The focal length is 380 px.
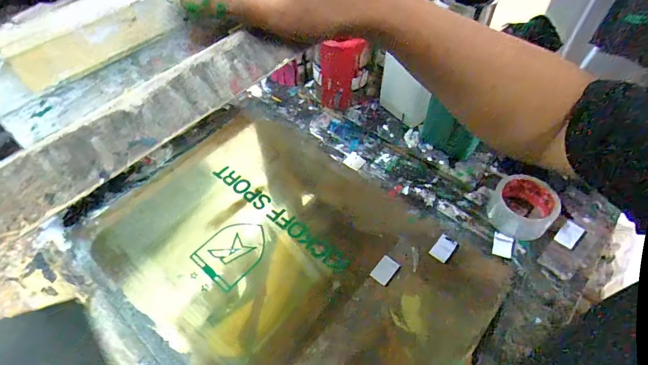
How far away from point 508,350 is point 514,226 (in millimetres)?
177

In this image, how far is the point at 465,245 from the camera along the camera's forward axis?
57.9cm

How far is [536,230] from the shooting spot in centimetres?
56.2

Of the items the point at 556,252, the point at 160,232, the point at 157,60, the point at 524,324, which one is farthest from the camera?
the point at 160,232

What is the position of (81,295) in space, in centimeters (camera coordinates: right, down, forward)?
(-35.3, 16.4, 54.5)

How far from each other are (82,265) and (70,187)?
0.442m

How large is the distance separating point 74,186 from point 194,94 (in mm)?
91

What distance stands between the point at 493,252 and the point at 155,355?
1.652ft

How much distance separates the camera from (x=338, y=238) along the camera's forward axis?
595mm

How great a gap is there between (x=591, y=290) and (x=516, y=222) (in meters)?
0.136

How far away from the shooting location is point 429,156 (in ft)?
2.208

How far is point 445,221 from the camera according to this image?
61.2 centimetres

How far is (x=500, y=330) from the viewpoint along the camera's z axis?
51.4 cm

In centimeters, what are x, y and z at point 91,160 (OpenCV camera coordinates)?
(-13.5, -1.3, 21.8)

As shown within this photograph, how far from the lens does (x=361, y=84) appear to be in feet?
2.369

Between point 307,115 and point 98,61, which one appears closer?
point 98,61

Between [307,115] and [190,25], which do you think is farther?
[307,115]

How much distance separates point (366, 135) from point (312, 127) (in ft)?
0.350

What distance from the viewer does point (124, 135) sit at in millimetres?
227

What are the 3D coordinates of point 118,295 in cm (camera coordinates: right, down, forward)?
(-29.6, 16.2, 54.0)

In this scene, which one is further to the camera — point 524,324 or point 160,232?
point 160,232

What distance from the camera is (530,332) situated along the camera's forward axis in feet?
1.672

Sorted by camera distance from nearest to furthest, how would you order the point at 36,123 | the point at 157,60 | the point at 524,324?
the point at 36,123
the point at 157,60
the point at 524,324
